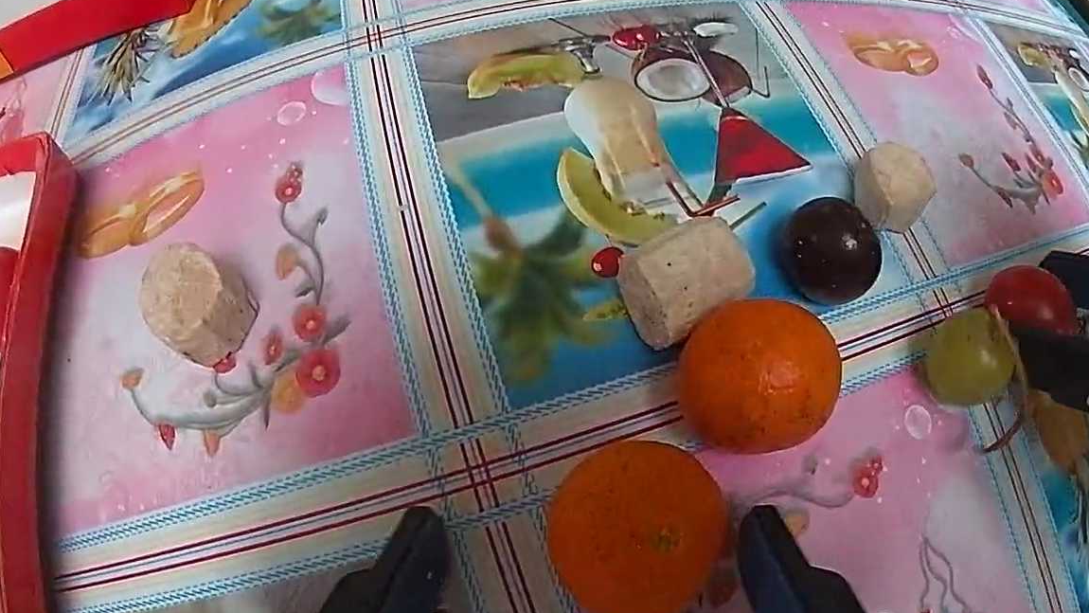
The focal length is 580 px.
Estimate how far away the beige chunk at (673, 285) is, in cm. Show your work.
Physical span ≈ 3.1 cm
Endpoints: (628, 312), (743, 244)
Apparent span = sqrt((743 - 628)^2 + (312 - 244)^2) = 134 px
Distance from the camera = focal length * physical span / apparent span = 580 * 3.1 / 134 = 13.4 cm
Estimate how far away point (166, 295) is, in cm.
11.1
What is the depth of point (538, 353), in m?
0.140
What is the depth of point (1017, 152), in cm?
19.1
